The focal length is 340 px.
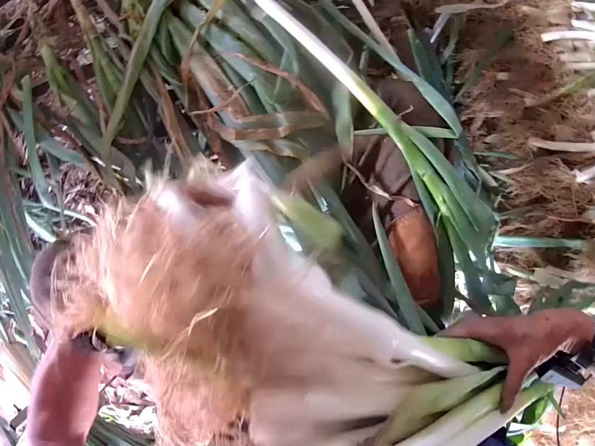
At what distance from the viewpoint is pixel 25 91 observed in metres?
0.461

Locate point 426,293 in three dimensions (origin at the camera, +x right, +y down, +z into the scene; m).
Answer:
(0.182, 0.100, 0.452)

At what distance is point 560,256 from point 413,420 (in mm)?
730

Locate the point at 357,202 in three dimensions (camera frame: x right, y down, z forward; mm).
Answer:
(89, -30, 504)

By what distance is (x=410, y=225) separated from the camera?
17.97 inches

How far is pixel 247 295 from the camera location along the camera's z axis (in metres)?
0.177

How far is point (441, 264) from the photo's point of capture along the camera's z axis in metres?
0.473

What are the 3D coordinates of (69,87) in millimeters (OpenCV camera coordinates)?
(-439, -260, 516)

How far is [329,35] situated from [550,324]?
1.688 feet

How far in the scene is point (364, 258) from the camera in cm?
47.7

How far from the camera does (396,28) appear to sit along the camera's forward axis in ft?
1.773

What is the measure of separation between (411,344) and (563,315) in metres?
0.218

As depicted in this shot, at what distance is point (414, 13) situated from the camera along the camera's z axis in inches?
33.13

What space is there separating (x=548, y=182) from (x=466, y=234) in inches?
17.36

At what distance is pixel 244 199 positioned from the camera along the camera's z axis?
0.627ft

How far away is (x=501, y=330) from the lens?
0.312 metres

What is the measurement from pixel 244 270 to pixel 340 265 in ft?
0.961
